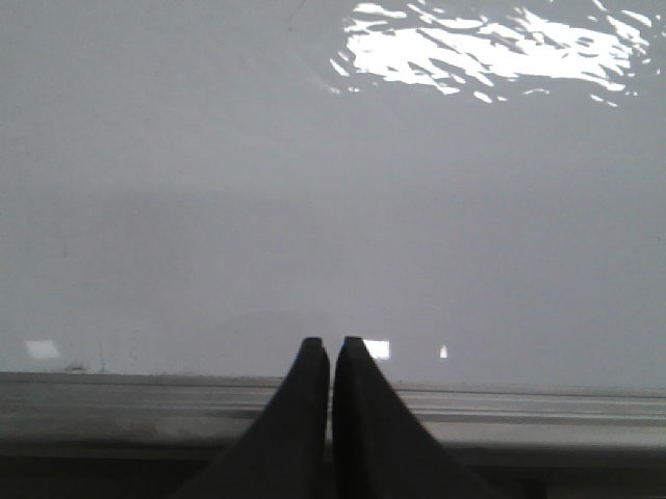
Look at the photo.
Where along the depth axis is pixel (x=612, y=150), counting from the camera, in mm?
I'd say 174 mm.
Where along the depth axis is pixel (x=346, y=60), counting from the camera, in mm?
I'd say 172 mm.
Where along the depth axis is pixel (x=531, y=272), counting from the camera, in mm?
I'd say 167 mm.
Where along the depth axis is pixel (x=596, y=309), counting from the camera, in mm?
I'd say 165 mm.
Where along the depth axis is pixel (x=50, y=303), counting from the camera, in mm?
I'd say 156 mm.
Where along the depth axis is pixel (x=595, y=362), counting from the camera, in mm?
I'd say 162 mm.
